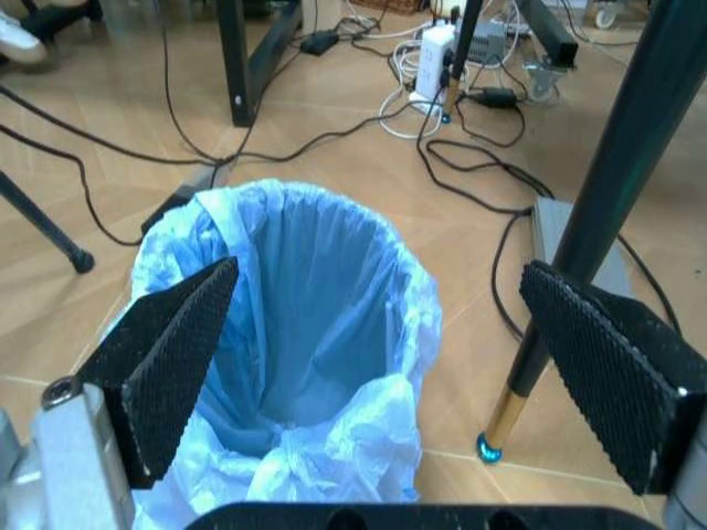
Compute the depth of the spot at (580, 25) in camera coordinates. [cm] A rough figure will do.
Close to 160 centimeters.
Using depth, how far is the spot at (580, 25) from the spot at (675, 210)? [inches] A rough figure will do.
Approximately 44 inches.
